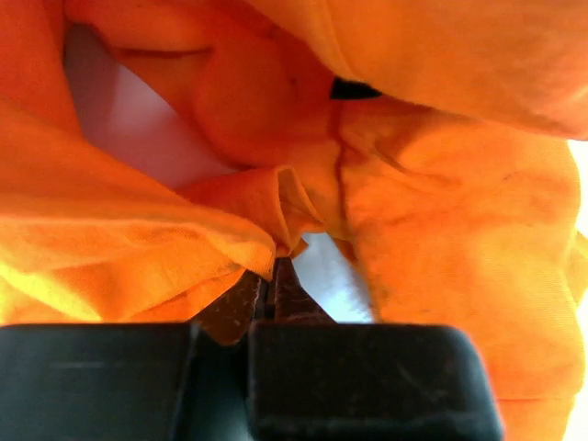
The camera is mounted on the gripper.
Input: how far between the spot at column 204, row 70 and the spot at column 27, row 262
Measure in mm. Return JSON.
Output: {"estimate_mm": 101}
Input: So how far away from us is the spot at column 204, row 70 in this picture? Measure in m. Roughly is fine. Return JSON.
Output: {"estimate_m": 0.15}
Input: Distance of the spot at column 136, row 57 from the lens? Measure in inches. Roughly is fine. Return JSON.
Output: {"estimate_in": 6}
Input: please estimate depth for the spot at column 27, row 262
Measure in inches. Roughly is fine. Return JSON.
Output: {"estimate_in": 5}
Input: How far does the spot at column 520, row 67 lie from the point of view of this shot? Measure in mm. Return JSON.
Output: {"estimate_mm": 82}
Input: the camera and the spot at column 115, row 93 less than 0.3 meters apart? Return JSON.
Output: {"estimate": true}
